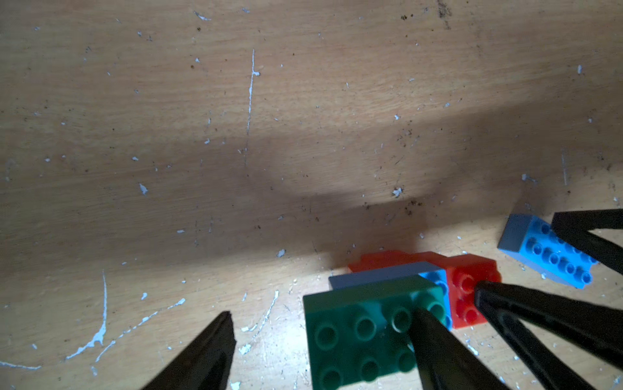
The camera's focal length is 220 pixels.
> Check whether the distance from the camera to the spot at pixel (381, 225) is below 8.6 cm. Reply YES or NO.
NO
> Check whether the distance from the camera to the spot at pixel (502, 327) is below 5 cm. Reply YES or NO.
NO
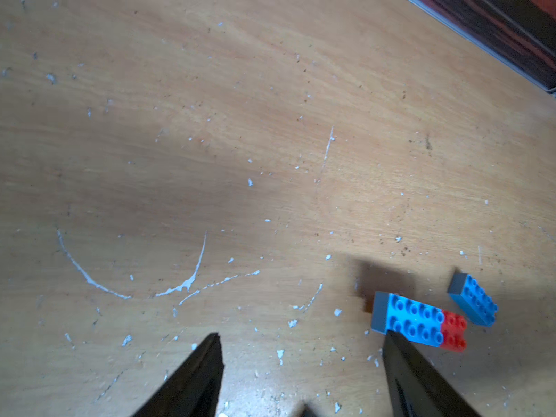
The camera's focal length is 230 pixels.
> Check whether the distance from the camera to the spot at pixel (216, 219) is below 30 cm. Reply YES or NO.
YES
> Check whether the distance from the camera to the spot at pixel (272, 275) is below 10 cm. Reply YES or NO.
NO
